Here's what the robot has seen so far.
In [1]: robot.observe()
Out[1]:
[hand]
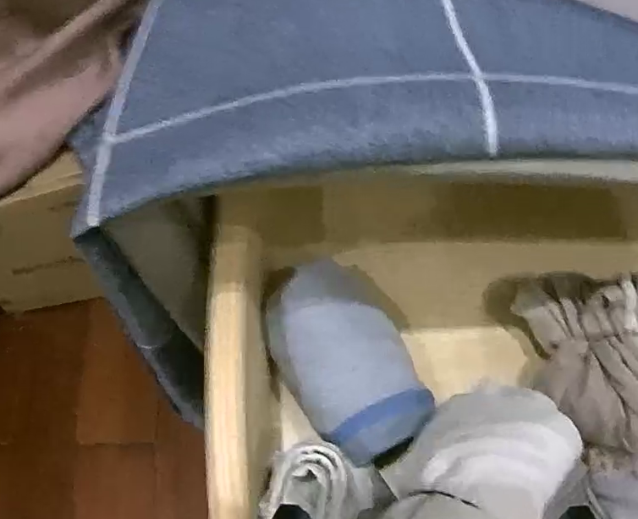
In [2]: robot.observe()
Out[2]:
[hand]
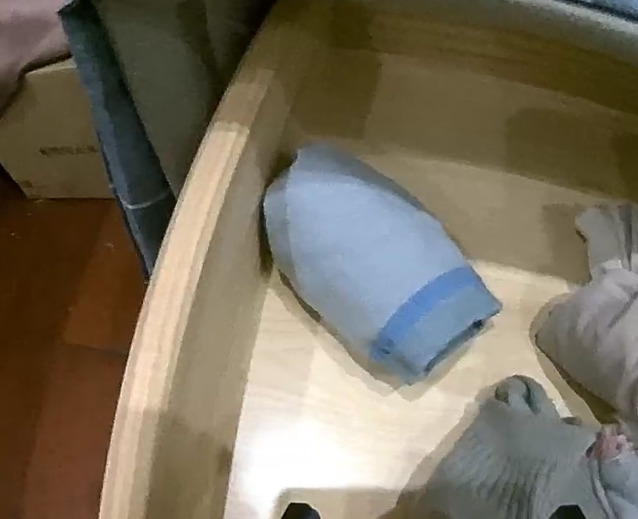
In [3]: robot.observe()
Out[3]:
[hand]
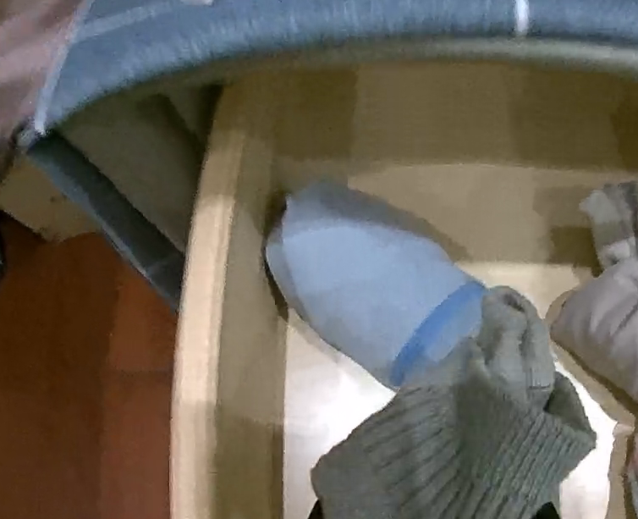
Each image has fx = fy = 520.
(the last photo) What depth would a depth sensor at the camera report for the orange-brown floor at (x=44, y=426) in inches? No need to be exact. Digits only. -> 24
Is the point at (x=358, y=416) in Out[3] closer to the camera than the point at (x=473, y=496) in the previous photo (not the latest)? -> Nope
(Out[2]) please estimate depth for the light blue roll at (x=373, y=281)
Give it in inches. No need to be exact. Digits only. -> 7
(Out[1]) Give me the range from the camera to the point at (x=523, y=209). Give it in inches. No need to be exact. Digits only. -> 13
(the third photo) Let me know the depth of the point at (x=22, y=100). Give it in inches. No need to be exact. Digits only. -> 18
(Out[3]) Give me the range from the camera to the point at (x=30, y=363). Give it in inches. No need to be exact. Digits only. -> 26
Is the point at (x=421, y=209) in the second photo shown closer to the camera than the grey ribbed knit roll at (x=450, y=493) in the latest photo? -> Nope
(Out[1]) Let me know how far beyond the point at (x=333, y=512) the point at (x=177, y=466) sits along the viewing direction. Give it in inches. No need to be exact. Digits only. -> 15
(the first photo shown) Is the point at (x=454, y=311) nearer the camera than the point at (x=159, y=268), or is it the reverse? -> point at (x=159, y=268)
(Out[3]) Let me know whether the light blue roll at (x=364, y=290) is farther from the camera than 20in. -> Nope
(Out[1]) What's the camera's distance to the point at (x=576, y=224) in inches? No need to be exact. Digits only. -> 12
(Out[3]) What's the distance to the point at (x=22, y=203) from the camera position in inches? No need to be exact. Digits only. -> 23
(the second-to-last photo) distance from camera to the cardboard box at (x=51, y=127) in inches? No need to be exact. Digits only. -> 21
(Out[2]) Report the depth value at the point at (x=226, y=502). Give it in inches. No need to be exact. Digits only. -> 8
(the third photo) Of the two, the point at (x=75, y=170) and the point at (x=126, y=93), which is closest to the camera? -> point at (x=126, y=93)
